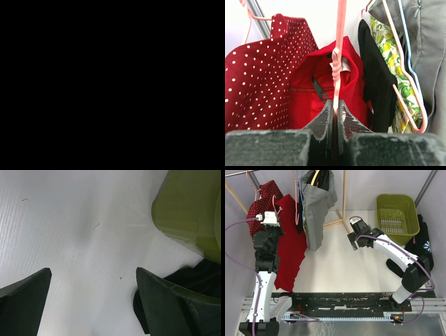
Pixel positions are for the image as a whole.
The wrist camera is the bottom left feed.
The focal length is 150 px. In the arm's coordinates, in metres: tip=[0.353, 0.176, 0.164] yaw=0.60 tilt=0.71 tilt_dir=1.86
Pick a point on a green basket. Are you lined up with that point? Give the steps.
Green basket: pixel (190, 215)
Spot straight below the gripper: (73, 245)
Error right in the picture ≈ 0.152 m
Error up in the picture ≈ 0.055 m
Picture right, in the arm's axes = (cos(yaw), sin(yaw)) = (cos(0.60), sin(0.60)) = (0.825, 0.565)
Picture up, in the arm's axes = (-sin(yaw), cos(yaw)) = (-0.565, 0.825)
Move = error right · picture right + error up · picture up = 0.152 · (0.825, 0.565) + 0.055 · (-0.565, 0.825) = (0.094, 0.131) m
New position = tip + move = (0.353, 0.176) + (0.094, 0.131) = (0.447, 0.307) m
Distance to move = √(0.094² + 0.131²) = 0.161 m
Lined up (within 0.02 m)? 0.161 ≥ 0.02, so no
